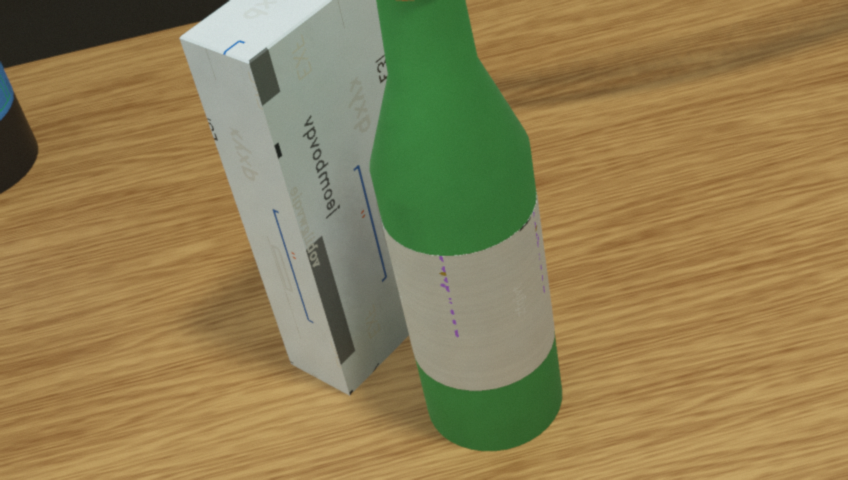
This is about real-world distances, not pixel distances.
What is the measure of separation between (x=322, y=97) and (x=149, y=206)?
0.24 metres

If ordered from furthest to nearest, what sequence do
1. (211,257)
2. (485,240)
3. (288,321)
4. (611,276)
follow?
1. (211,257)
2. (611,276)
3. (288,321)
4. (485,240)

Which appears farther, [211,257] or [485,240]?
[211,257]

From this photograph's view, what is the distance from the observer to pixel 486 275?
469 millimetres

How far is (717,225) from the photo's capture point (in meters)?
0.62

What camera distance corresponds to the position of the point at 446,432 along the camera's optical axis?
0.54 m

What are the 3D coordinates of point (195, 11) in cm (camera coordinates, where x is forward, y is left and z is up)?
(94.9, 17.1, 17.1)

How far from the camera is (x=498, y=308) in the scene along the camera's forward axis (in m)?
0.48

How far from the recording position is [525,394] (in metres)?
0.52

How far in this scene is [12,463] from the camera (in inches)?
22.68

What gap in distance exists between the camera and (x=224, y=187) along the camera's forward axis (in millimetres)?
701

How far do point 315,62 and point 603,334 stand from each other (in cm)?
19.1

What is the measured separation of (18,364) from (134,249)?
8.8 centimetres

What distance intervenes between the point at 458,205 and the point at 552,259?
0.18 m

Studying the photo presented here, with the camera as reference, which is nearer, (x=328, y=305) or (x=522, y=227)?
(x=522, y=227)

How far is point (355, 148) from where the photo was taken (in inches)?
20.29

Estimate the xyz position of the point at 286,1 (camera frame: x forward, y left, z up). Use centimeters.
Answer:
(47.7, 5.2, 9.0)
